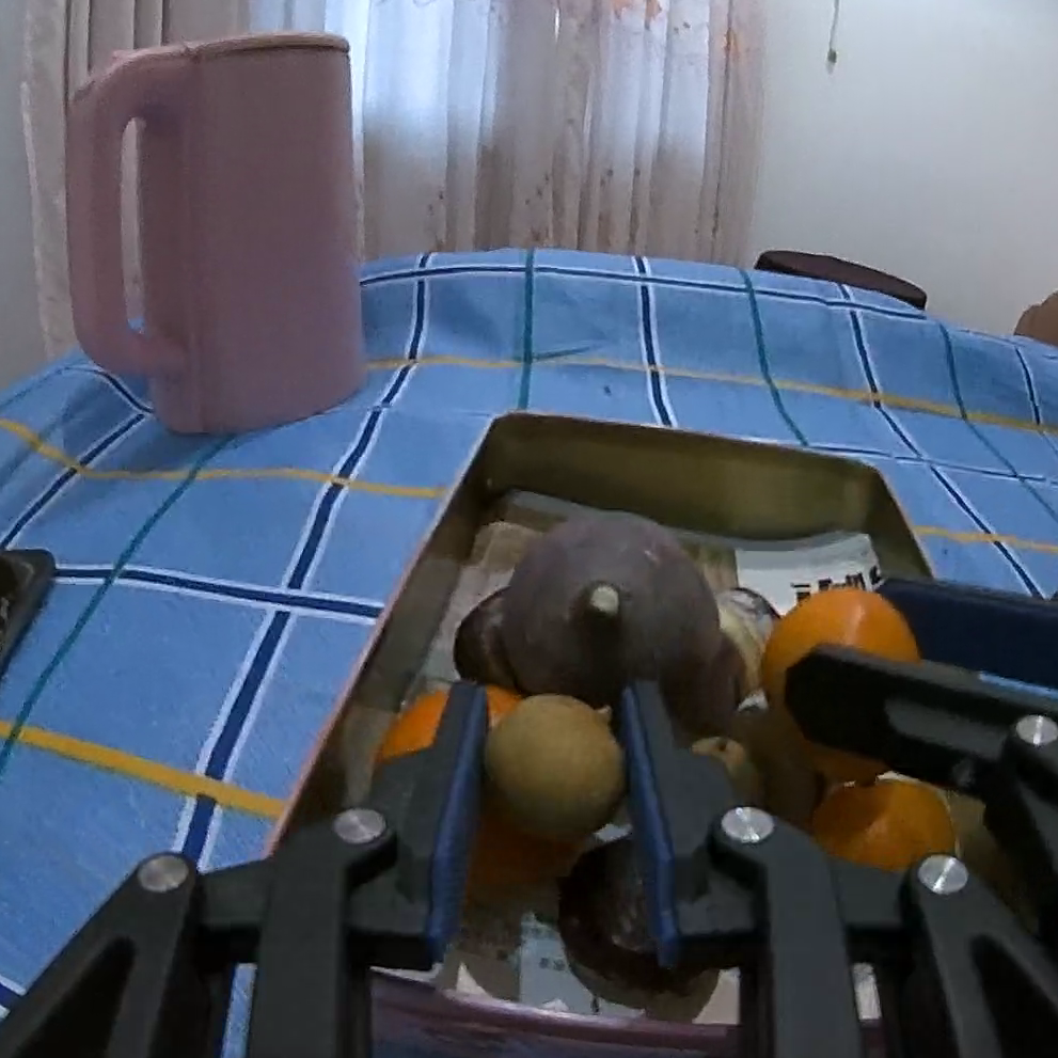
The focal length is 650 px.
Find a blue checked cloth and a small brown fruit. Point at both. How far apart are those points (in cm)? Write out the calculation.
Blue checked cloth: at (225, 575), depth ≈ 21.7 cm
Small brown fruit: at (551, 759), depth ≈ 10.2 cm
Gap across the image ≈ 12.2 cm
Depth gap = 21.7 - 10.2 = 11.5 cm
Total distance = √(gap across the image² + depth gap²) = √(12.2² + 11.5²) = 16.8 cm
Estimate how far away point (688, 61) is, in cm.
165.3
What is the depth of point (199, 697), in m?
0.171
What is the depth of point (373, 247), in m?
1.131
